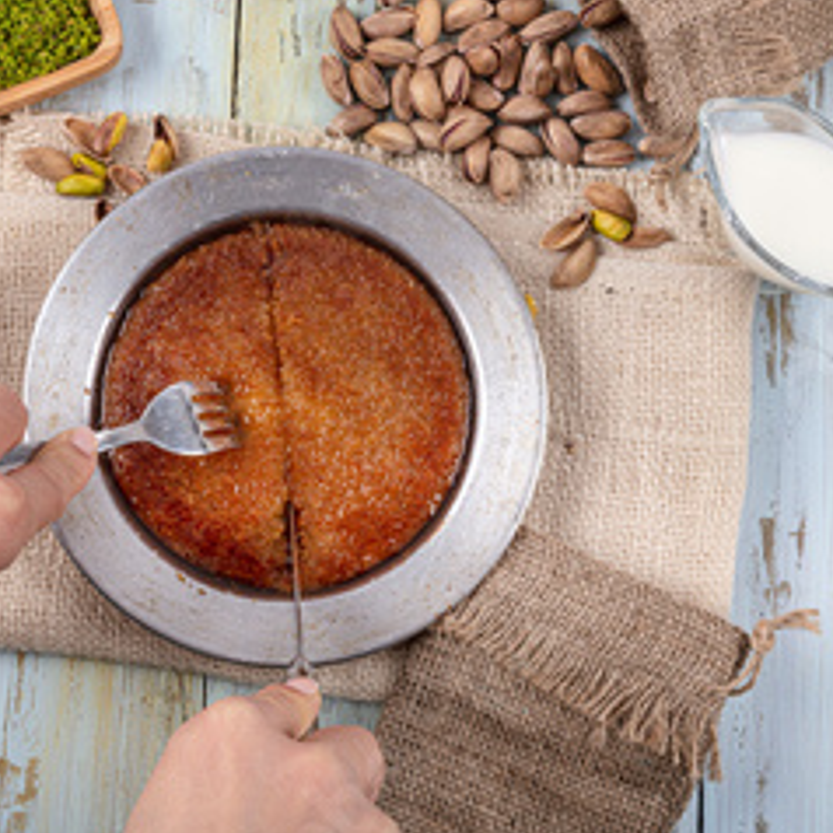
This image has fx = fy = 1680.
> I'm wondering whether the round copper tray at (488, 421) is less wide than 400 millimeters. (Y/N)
Y
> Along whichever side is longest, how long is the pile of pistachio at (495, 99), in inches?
6.4
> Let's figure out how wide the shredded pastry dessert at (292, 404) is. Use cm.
13.6
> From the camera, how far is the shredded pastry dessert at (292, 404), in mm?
617
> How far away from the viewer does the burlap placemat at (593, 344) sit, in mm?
662
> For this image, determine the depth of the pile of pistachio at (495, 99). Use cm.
67.7
